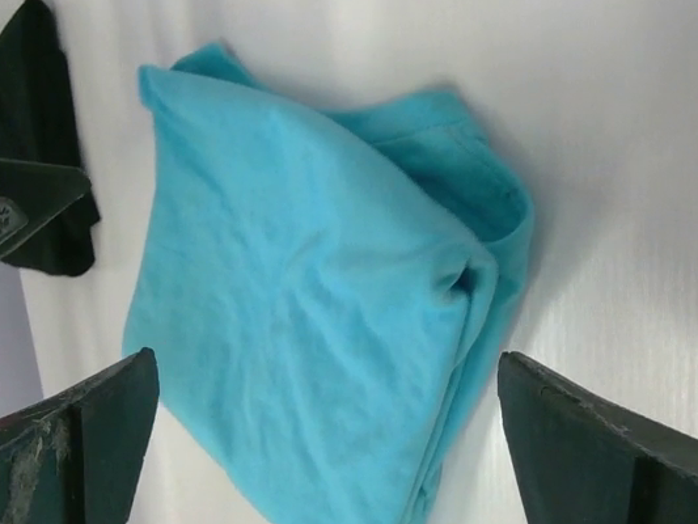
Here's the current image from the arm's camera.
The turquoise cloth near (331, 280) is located 3.7 inches from the end effector's fingertips.
